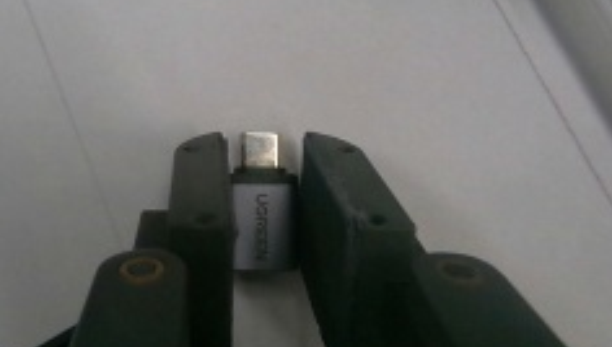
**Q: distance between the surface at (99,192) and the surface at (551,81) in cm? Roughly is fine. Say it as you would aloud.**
Ten centimetres.

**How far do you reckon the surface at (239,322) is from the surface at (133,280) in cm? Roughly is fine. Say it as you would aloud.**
Five centimetres.

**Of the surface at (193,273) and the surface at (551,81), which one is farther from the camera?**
The surface at (551,81).

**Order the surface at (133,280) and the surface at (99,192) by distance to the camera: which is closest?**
The surface at (133,280).

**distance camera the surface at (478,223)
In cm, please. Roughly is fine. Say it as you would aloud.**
Twelve centimetres.

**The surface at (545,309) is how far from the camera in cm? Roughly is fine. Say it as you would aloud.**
Twelve centimetres.

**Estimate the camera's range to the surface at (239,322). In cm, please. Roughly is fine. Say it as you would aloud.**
Eleven centimetres.

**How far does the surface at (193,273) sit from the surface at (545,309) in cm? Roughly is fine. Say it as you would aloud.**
Eight centimetres.

